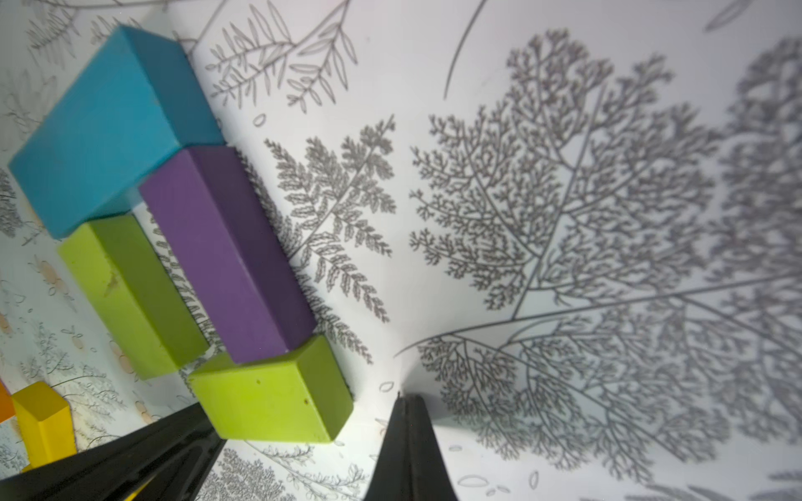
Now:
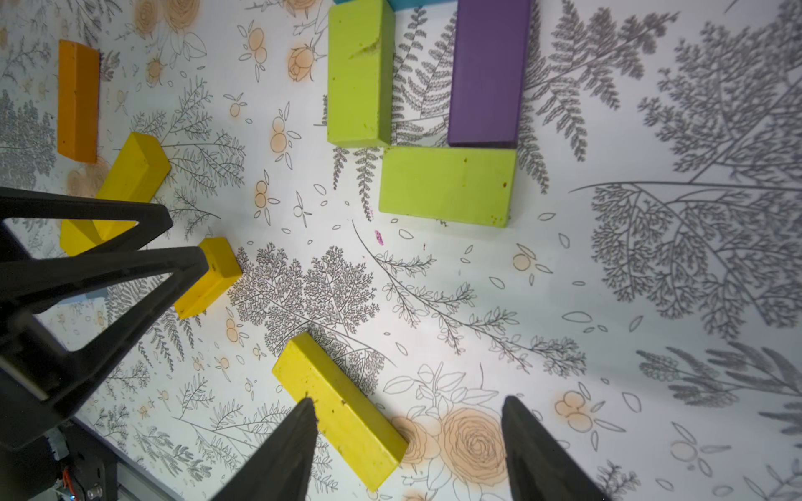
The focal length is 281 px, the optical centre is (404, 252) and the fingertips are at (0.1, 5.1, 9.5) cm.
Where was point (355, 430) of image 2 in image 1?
out of view
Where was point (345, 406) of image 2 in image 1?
out of view
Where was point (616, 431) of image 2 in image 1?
out of view
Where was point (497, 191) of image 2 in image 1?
[303, 408]
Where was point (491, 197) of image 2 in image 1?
[301, 415]
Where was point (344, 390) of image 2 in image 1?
out of view
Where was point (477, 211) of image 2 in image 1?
[299, 430]
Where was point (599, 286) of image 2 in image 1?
[477, 448]
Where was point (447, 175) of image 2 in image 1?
[253, 398]
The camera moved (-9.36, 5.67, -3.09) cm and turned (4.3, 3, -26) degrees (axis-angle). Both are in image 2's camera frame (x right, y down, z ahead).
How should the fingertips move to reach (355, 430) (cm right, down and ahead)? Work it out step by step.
Same point in image 1: out of view, so can't triangulate
Estimated depth: about 15.5 cm
Right of the camera: about -2.7 cm
Down from the camera: about 9.2 cm
From the fingertips = (right, down, depth) - fingertips = (-2.7, 9.2, 15.5) - (0.1, 5.1, 9.5) = (-2.8, 4.1, 6.0) cm
Would the fingertips close on that exact spot? no
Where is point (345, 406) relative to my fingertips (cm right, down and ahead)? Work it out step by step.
Same point in image 1: out of view, so can't triangulate
Estimated depth: about 15.6 cm
Right of the camera: about -3.3 cm
Down from the camera: about 8.0 cm
From the fingertips = (right, down, depth) - fingertips = (-3.3, 8.0, 15.6) - (0.1, 5.1, 9.5) = (-3.4, 2.9, 6.1) cm
Would the fingertips close on that exact spot? no
